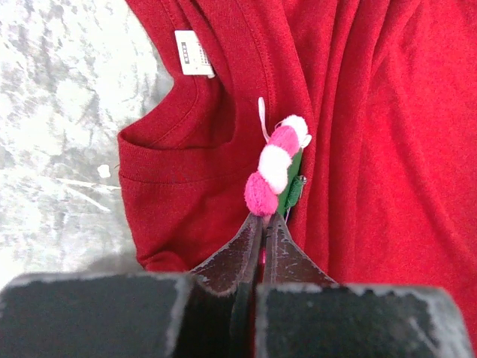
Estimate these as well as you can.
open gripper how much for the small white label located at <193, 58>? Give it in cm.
1.4 centimetres
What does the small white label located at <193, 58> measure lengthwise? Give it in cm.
2.5 centimetres
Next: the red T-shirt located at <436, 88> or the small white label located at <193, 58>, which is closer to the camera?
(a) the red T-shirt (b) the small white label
(b)
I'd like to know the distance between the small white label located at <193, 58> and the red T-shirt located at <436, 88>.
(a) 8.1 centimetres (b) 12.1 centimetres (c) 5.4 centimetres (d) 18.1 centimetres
(d)
